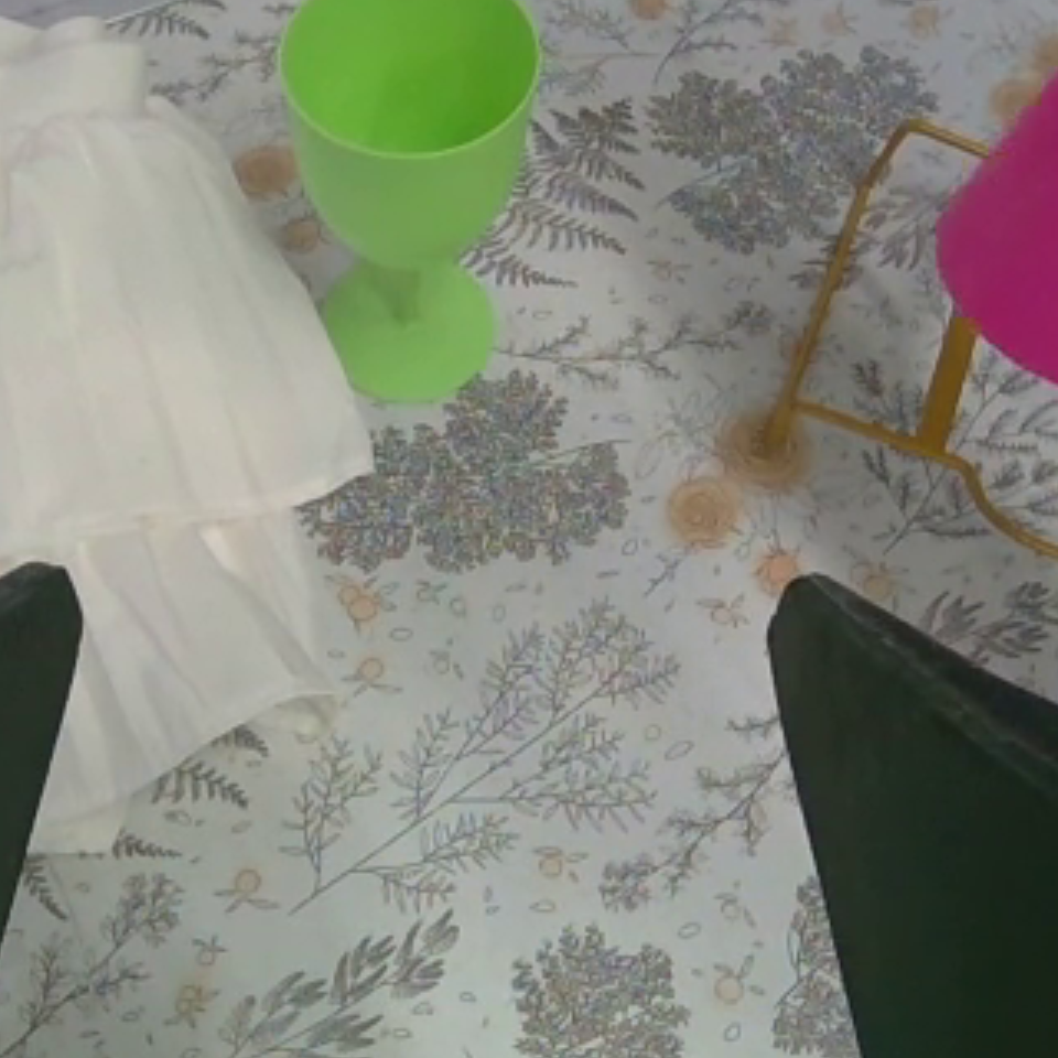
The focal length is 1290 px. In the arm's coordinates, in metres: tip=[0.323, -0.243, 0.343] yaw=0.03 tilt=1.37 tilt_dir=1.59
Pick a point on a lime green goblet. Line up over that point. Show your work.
Lime green goblet: at (408, 57)
Where the gripper would land: (361, 953)
Offset right in the image ≈ 0.006 m
Offset up in the image ≈ 0.277 m
Image right, in the arm's axes = (cos(yaw), sin(yaw)) = (cos(0.03), sin(0.03)) = (1.000, 0.030)
Image up, in the arm's axes = (-sin(yaw), cos(yaw)) = (-0.030, 1.000)
Move = offset right × image right + offset up × image up = 0.006 × (1.000, 0.030) + 0.277 × (-0.030, 1.000) = (-0.002, 0.277) m
Goal = tip + move = (0.323, -0.243) + (-0.002, 0.277) = (0.321, 0.034) m
Length of the move = √((-0.002)² + 0.277²) = 0.277 m
Lined up before the move (within 0.02 m)? 0.277 ≥ 0.02, so no
